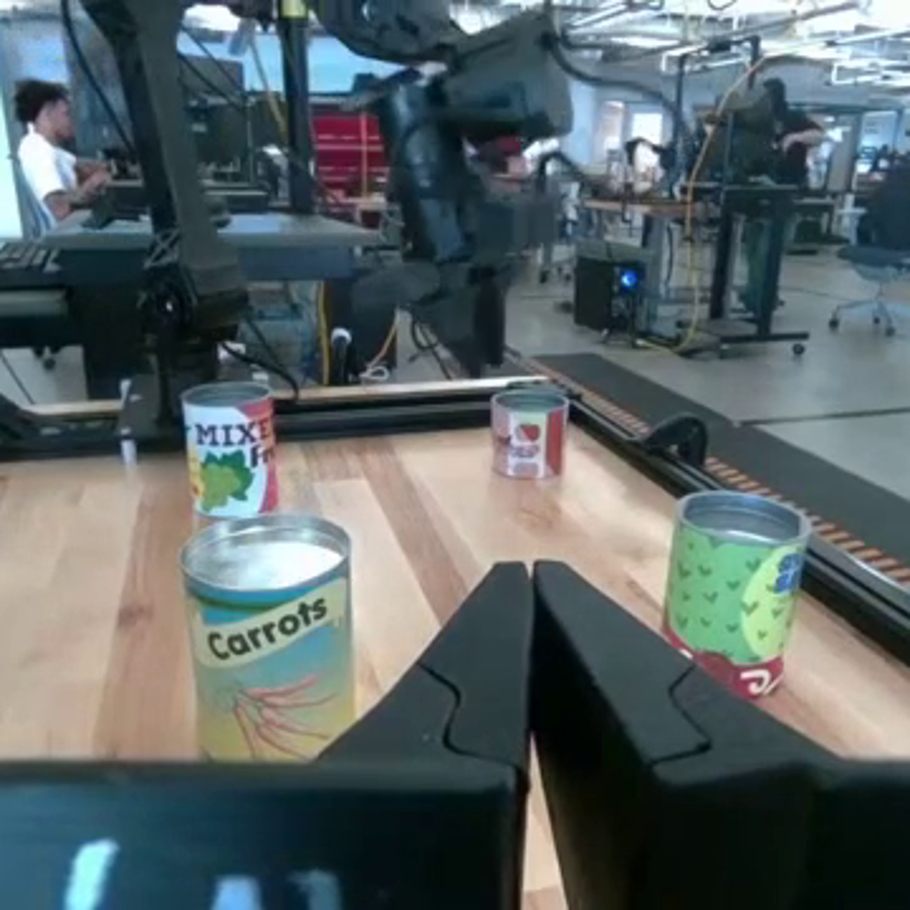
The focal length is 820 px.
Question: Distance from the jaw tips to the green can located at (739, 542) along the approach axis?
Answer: 24.3 cm

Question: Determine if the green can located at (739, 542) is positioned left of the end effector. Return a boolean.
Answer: false

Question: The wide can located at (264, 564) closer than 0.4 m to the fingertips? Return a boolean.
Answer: true

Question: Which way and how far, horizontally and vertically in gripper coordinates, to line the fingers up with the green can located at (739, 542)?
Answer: right by 12.2 cm, then down by 11.0 cm

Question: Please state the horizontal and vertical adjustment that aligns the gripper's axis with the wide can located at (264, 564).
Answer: left by 8.2 cm, then down by 9.3 cm

